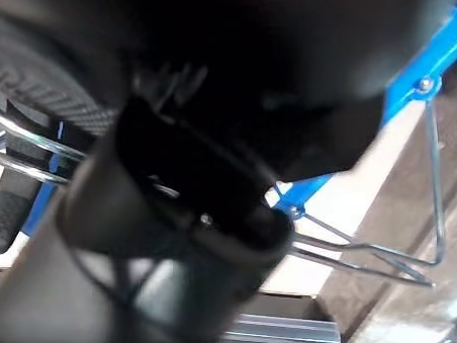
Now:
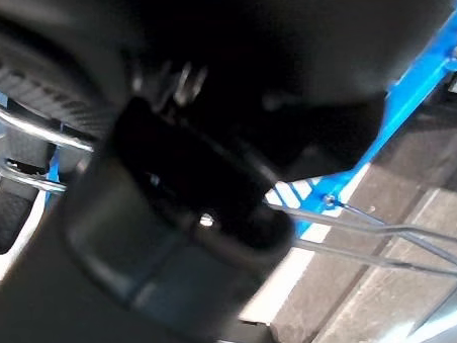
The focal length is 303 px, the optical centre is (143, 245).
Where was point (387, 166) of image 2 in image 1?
[453, 94]
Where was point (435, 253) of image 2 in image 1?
out of view
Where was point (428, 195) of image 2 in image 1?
out of view
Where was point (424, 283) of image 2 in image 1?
out of view
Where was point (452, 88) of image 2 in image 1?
out of view
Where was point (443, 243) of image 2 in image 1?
out of view
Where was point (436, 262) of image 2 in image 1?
out of view
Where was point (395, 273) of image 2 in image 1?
out of view
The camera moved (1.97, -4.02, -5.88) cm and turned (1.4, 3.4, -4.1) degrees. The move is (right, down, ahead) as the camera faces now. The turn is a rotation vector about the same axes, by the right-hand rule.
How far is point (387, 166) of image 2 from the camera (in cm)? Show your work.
Same point in image 1: (453, 94)
Lens distortion: too large to triangulate
Estimated depth ≈ 48.5 cm
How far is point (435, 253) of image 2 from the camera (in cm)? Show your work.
Same point in image 1: out of view, so can't triangulate
Estimated depth ≈ 46.0 cm
